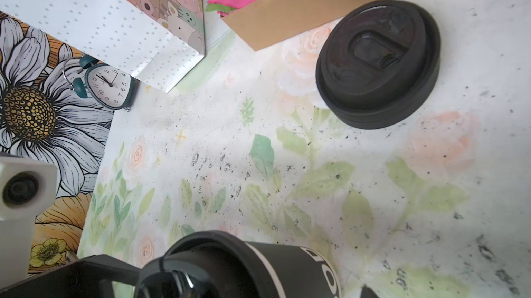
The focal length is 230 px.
The black lid at [378, 61]: how far in front of the fingers, along the direction the hand points? 11.7 cm.
does the gripper need to shift left to line up with the black lid at [378, 61] No.
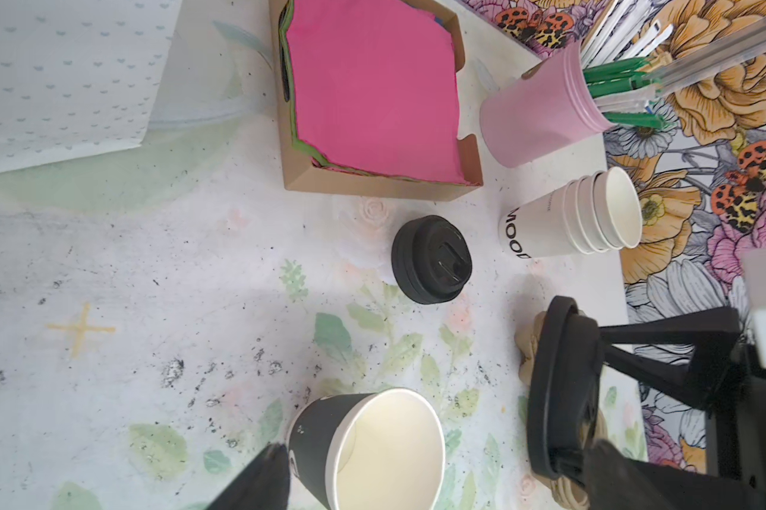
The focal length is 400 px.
The lid at [428, 249]: how far in front of the fingers, along the direction the hand points? 29.5 cm.
does the gripper need to shift left to line up with the paper cup at [615, 192] No.
